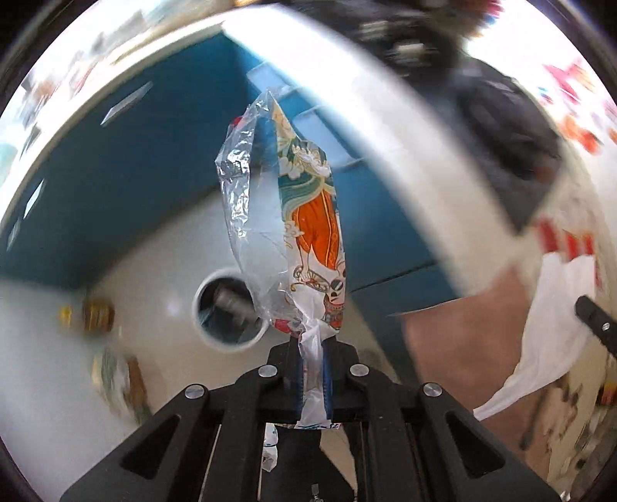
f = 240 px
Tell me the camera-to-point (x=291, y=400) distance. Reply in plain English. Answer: The z-distance from the camera to point (x=291, y=400) is 6.8 cm.
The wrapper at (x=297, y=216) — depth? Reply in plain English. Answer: Seen from the camera, the wrapper at (x=297, y=216) lies at a depth of 10.1 cm.
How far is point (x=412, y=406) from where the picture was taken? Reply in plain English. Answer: The camera sees point (x=412, y=406) at a depth of 6.1 cm.
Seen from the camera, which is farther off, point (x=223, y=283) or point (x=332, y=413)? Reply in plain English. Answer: Of point (x=223, y=283) and point (x=332, y=413), the more remote from the camera is point (x=223, y=283).
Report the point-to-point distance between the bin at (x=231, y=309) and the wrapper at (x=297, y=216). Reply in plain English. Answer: The vector from the bin at (x=231, y=309) to the wrapper at (x=297, y=216) has a length of 77.1 cm.
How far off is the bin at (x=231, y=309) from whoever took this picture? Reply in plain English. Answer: The bin at (x=231, y=309) appears at a camera distance of 80.0 cm.
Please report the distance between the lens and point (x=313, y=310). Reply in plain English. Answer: From the lens, point (x=313, y=310) is about 10.2 cm away.
